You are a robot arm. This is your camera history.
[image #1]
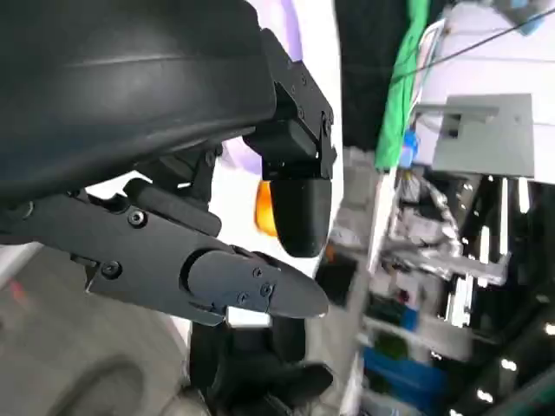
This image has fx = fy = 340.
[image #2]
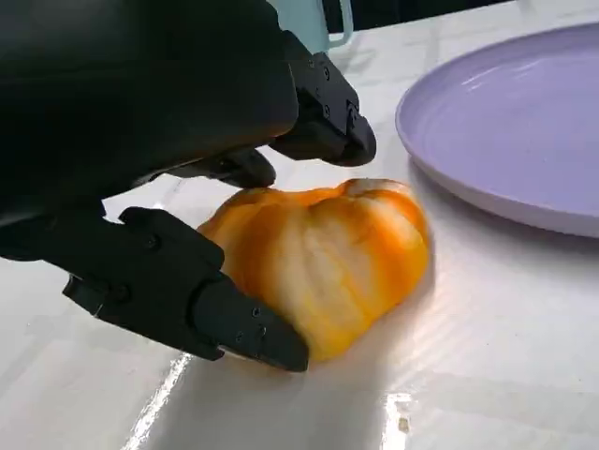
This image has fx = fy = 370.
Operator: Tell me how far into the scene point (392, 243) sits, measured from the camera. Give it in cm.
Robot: 13.7 cm
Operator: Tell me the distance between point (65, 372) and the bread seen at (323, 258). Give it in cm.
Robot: 14.0 cm
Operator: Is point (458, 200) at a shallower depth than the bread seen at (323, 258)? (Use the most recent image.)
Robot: No
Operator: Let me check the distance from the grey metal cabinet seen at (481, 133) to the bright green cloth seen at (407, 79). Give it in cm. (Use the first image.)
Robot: 42.6 cm
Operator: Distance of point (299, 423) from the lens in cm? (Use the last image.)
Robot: 12.6 cm
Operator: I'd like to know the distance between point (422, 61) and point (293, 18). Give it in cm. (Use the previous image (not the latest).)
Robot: 59.2 cm
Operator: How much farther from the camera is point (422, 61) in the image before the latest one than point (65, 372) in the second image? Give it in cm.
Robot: 67.7 cm
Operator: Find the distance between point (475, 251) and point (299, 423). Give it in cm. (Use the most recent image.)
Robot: 9.9 cm
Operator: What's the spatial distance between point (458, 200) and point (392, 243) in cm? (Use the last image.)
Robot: 6.7 cm
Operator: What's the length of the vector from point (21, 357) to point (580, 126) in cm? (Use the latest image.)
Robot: 32.5 cm
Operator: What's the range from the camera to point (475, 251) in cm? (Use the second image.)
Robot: 15.7 cm
